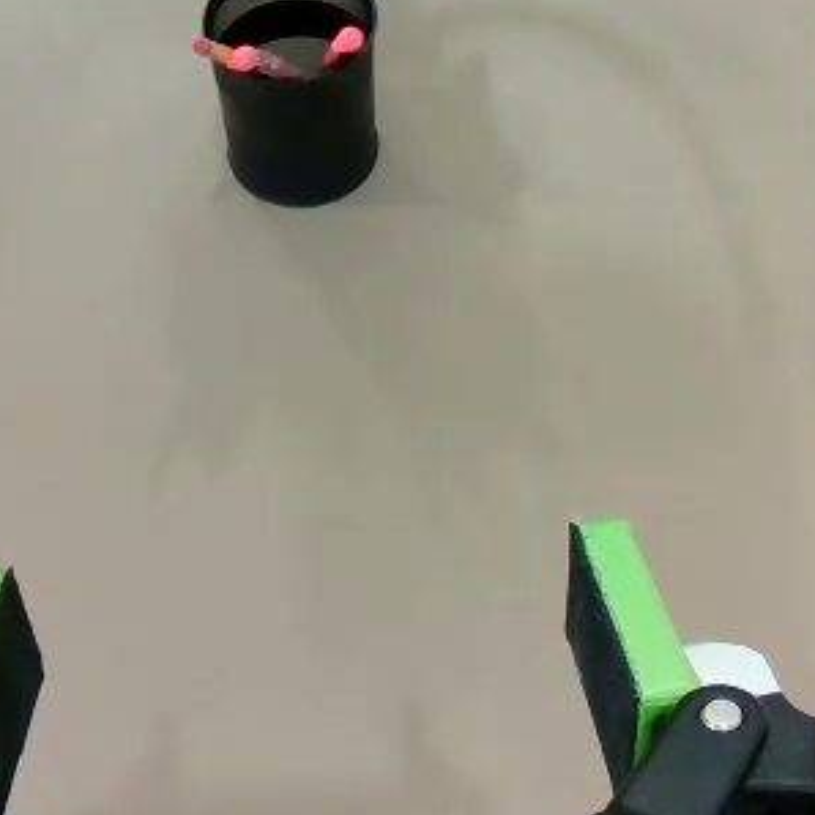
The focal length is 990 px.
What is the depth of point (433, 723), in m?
0.390
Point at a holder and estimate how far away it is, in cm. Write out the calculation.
Location: (294, 121)
Edge pixels: (218, 83), (373, 80)
Size in the image = sqrt((373 - 218)^2 + (83 - 80)^2) = 155 px
True size ≈ 7.3 cm
Depth = focal length * true size / size in the image = 990 * 7.3 / 155 = 46.6 cm
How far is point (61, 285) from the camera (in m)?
0.509
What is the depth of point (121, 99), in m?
0.567
